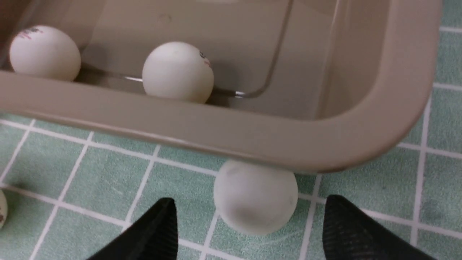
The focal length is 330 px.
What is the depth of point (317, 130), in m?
0.088
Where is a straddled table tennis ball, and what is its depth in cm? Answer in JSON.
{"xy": [255, 190], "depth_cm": 14.0}
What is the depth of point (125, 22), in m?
0.237
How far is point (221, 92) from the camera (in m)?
0.201
